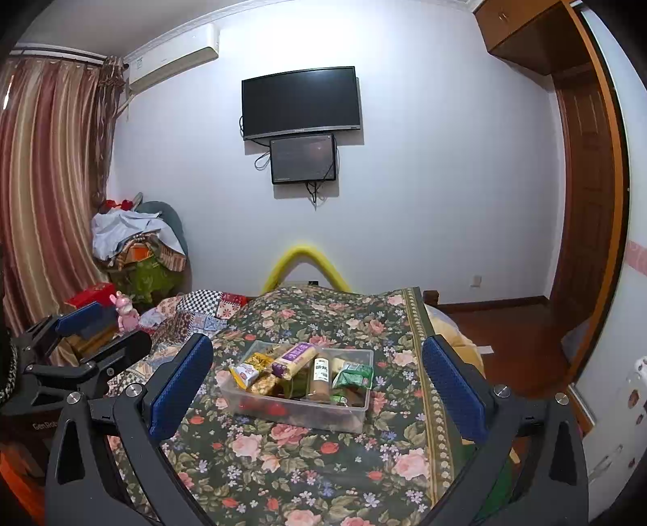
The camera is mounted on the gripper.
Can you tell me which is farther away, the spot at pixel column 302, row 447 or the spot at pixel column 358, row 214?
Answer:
spot at pixel column 358, row 214
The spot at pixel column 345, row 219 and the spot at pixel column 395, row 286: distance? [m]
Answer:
0.58
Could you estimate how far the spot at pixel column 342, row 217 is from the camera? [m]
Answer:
1.58
